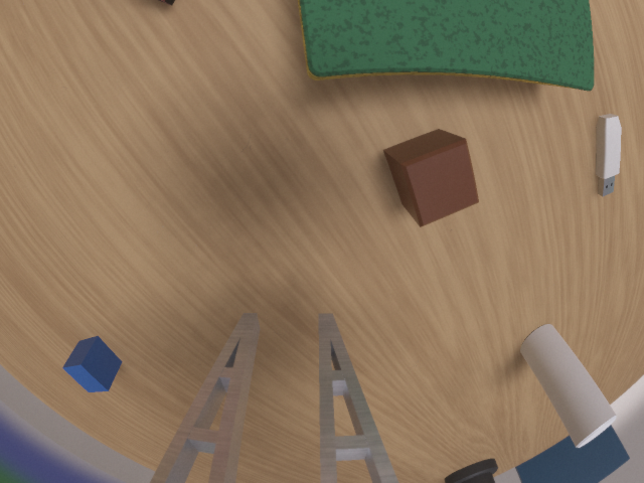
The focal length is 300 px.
In this image, is the cube at pixel 433,175 over 200 mm away from the camera? Write 1 for yes and 0 for no.
Answer:
0
Find the depth of the cylinder at pixel 568,384. Roughly is fine.
Answer:
124 mm
I need the actual distance from the plug at pixel 607,152 to the cube at pixel 433,175, not the on-screen one. Roughly is fine.
Answer:
116 mm
